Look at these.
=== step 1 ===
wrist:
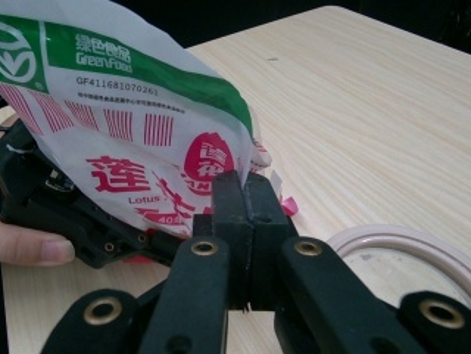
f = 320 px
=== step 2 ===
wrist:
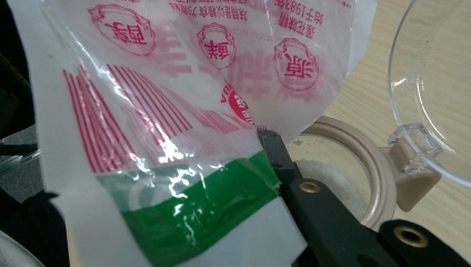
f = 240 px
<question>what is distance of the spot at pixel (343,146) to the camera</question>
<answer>128mm</answer>
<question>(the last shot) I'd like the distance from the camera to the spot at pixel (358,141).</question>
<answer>128mm</answer>
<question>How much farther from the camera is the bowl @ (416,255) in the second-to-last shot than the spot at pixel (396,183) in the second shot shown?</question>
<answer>34mm</answer>
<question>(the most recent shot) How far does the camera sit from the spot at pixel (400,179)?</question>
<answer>117mm</answer>
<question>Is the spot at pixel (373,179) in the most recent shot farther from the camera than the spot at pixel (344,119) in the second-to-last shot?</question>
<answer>nope</answer>
